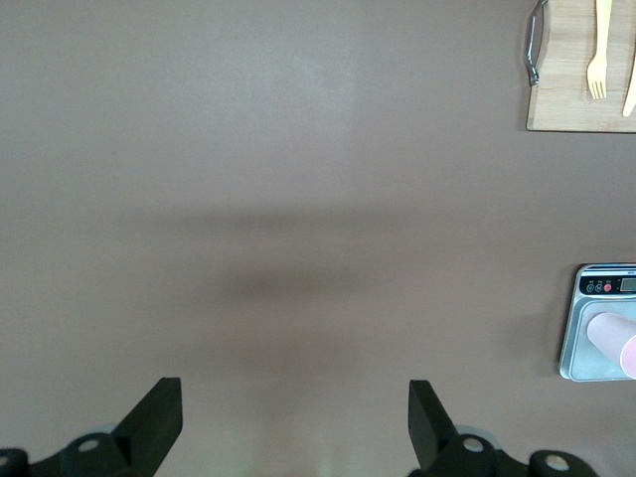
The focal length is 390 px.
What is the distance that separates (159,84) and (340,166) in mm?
256

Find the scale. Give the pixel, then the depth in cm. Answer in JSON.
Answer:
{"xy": [586, 349], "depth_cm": 61.6}

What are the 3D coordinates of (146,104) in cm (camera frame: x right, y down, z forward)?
(-22.5, -17.8, 49.4)

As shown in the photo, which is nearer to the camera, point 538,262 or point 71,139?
point 71,139

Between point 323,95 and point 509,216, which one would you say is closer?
point 323,95

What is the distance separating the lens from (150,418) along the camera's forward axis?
0.12 m

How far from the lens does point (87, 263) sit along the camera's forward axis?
540mm

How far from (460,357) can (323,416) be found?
24.8 cm

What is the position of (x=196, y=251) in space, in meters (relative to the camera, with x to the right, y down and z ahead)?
(-0.178, 0.013, 0.549)

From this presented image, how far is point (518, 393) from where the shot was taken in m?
0.66

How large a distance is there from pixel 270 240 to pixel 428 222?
23.3 cm

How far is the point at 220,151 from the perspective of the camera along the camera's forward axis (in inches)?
20.33

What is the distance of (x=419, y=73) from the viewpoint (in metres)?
0.51

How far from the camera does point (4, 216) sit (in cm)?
51.4

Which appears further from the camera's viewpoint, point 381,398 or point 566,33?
point 381,398

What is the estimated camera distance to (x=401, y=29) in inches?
19.53

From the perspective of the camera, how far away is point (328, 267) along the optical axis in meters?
0.57

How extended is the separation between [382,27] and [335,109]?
11.8 cm

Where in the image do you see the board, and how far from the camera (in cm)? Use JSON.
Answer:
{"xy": [565, 70], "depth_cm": 51.8}
